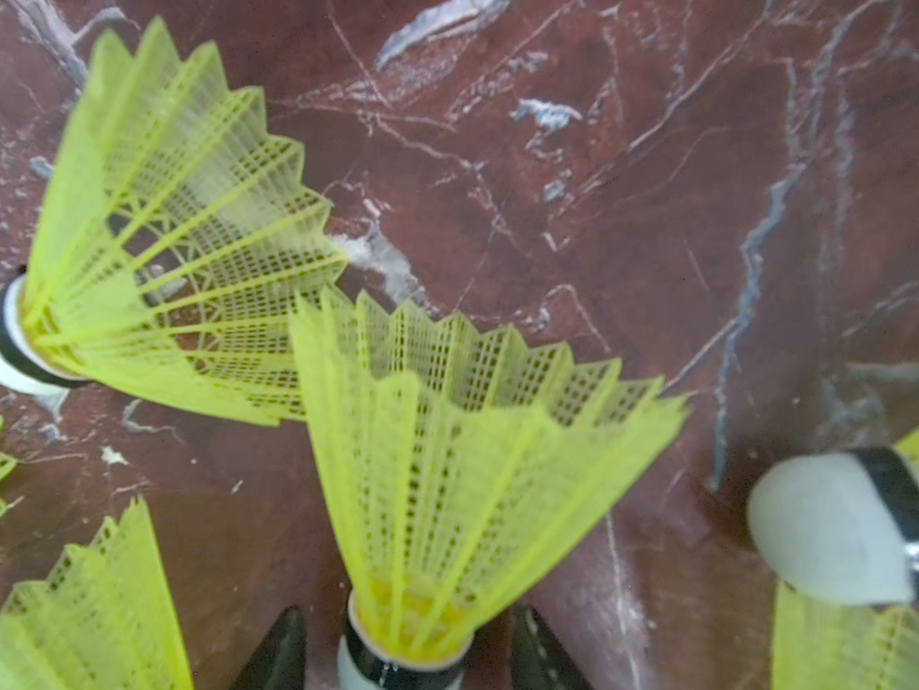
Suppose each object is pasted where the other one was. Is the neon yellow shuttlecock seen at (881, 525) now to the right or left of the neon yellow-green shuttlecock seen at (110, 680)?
Left

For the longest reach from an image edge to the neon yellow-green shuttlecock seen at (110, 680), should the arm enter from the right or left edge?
Right

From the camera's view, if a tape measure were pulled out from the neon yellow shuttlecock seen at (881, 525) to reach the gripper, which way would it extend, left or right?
Left

